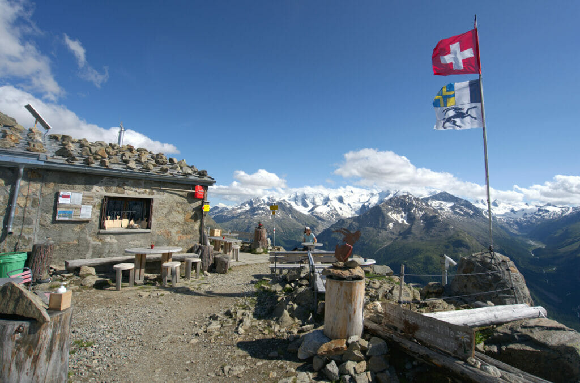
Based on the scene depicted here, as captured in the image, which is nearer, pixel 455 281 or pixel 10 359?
pixel 10 359

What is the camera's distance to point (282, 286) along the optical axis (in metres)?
9.89

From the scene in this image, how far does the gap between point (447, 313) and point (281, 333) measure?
3.71 m

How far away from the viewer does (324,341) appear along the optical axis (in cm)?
543

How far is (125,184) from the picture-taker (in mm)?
11531

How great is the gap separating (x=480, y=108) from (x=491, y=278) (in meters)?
5.76

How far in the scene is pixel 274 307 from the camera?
821 centimetres

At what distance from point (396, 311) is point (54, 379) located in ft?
18.0

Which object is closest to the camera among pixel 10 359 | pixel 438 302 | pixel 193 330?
pixel 10 359

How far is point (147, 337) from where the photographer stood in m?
6.29

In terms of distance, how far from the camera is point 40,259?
30.6ft

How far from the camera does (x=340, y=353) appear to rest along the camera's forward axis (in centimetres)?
511

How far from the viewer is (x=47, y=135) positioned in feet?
41.5

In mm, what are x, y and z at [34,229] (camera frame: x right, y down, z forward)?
(-8884, 1331, 9820)

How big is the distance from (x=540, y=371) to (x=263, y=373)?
4880 mm

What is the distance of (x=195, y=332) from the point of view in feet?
21.5

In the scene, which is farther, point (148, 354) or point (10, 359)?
point (148, 354)

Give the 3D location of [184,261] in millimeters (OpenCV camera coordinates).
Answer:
(-4468, 2958, 11930)

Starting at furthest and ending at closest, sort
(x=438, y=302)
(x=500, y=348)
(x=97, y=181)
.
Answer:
(x=97, y=181), (x=438, y=302), (x=500, y=348)

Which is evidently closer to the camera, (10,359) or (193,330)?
(10,359)

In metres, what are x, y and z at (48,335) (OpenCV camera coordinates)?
(-3.03, 1.80, 3.53)

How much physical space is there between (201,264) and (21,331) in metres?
8.94

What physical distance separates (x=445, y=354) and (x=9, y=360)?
601 cm
